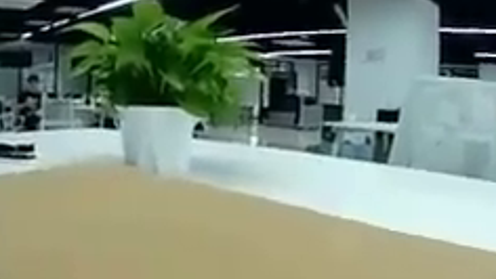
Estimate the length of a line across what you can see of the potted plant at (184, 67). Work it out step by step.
Real size ≈ 26.2 cm
Edge pixels: (113, 108), (232, 40)
Size in the image = √((232 - 113)² + (108 - 40)²) = 137 px
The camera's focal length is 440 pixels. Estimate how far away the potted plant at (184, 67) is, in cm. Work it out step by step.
Depth = focal length · real size / size in the image = 440 · 26.2 / 137 = 84.1 cm
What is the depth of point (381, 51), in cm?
479.4
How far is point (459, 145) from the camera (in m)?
1.009
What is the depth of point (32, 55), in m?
5.346
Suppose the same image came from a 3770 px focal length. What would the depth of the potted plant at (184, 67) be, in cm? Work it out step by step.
Depth = focal length · real size / size in the image = 3770 · 26.2 / 137 = 721.0 cm
